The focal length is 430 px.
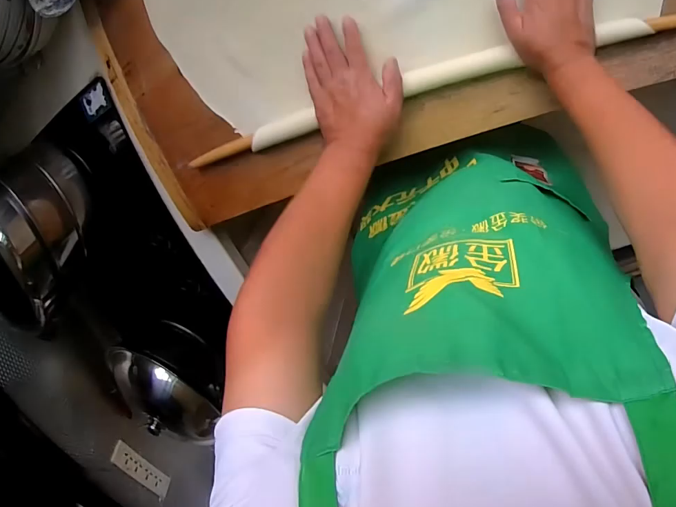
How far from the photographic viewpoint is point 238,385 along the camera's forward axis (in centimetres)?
34.9

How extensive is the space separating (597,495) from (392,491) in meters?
0.101

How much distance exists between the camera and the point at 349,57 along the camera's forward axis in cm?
46.8

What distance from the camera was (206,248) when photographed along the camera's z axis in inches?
31.68

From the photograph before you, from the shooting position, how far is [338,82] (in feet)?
1.550

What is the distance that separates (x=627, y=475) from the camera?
14.1 centimetres

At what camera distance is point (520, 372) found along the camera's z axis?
189 millimetres

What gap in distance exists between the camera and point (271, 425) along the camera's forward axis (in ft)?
0.955

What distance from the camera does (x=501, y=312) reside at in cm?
24.2

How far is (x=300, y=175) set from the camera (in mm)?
593

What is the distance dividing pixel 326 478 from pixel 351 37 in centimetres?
45.2

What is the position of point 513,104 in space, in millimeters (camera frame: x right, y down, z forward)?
(218, -190, 483)

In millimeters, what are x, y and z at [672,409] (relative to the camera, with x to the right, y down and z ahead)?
(156, 85, 152)

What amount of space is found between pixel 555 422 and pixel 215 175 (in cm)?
58.2

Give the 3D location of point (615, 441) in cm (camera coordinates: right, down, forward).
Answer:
(12.2, 9.6, 15.6)
